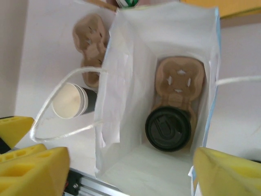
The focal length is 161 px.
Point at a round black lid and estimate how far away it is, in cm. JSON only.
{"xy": [168, 128], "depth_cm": 30.1}
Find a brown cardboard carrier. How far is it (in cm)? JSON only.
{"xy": [179, 80], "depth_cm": 40.6}
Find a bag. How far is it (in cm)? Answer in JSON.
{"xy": [126, 61], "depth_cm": 24.3}
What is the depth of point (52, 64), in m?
0.571
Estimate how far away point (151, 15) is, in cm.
19.6
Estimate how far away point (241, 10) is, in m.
0.325
